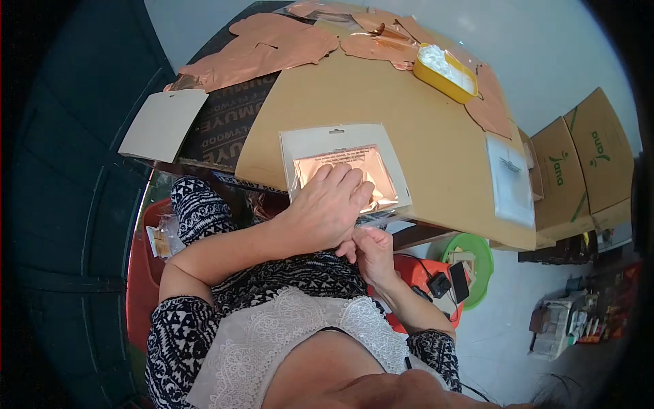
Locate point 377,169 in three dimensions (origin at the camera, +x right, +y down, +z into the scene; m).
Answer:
(0.077, -0.055, 0.330)

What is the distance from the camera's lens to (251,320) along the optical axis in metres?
0.211

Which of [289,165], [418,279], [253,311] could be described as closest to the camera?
[253,311]

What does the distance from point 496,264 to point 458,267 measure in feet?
2.778

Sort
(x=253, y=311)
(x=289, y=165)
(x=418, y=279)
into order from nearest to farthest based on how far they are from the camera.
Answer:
(x=253, y=311) → (x=289, y=165) → (x=418, y=279)

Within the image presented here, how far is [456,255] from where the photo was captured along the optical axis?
1120 millimetres

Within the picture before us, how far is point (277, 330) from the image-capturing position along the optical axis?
0.676 ft

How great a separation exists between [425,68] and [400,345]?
0.572m

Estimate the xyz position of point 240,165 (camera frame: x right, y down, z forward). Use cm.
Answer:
(-15.0, -6.2, 32.2)

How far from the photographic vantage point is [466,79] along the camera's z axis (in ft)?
1.329

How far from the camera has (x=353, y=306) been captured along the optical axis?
28.4 cm

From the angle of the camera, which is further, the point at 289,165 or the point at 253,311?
the point at 289,165

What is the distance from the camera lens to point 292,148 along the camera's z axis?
347 millimetres

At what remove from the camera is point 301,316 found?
0.238 meters

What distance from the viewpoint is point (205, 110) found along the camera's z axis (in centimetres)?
35.6

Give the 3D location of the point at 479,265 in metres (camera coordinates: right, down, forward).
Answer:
(1.077, 0.447, 1.181)

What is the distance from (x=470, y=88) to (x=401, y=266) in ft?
2.134

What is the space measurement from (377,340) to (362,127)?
1.154ft

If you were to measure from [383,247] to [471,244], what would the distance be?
64.23 inches

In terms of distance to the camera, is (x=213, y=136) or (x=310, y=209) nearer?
(x=310, y=209)

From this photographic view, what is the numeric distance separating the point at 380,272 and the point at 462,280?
2.009 feet

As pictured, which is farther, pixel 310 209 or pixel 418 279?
pixel 418 279

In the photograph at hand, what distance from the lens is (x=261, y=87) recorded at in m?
0.384
